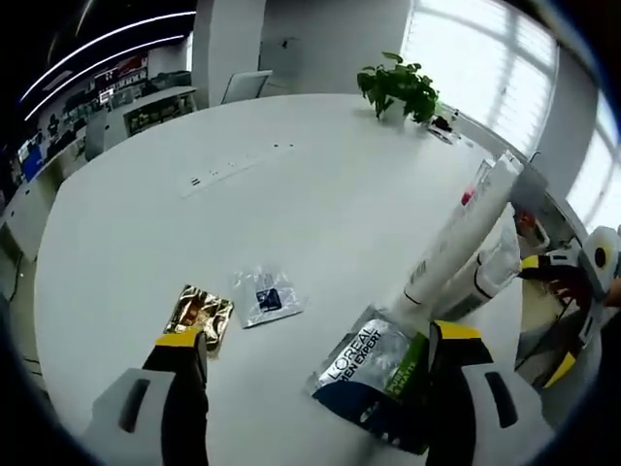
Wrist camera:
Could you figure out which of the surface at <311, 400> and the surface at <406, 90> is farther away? The surface at <406, 90>, it's more distant.
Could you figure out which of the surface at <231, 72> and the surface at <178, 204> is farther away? The surface at <231, 72>, it's more distant.
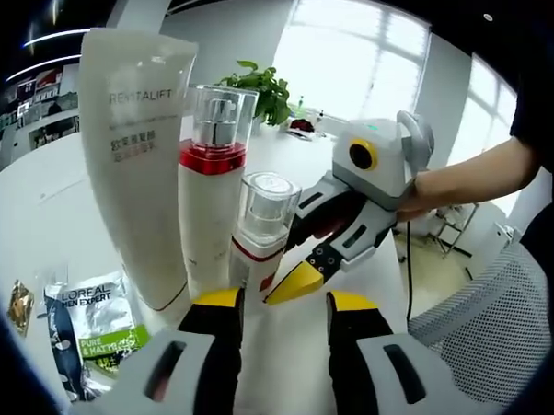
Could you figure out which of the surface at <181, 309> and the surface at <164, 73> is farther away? The surface at <181, 309>, it's more distant.
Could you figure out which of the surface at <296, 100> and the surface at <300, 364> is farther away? The surface at <296, 100>, it's more distant.
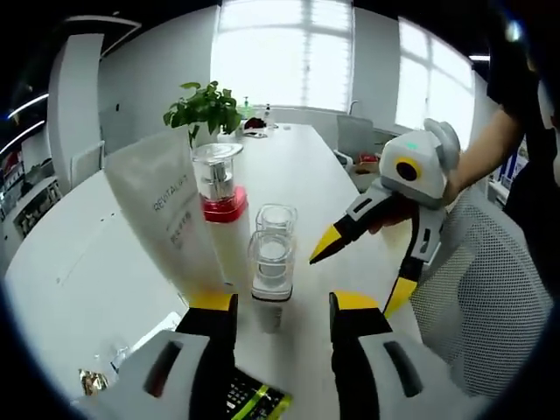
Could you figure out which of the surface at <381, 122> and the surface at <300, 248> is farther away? The surface at <381, 122>, it's more distant.
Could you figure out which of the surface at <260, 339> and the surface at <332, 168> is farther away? The surface at <332, 168>, it's more distant.
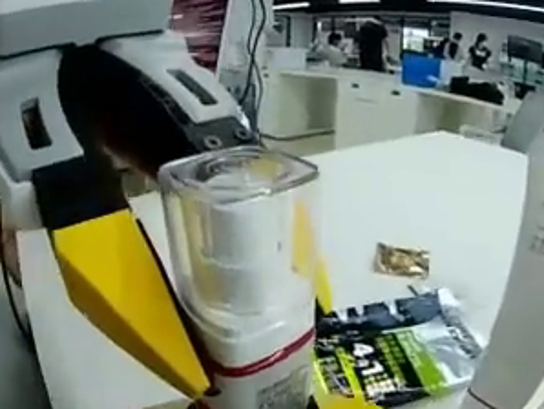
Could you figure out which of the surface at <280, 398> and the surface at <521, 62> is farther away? The surface at <521, 62>, it's more distant.
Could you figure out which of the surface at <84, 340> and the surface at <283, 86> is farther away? The surface at <283, 86>, it's more distant.
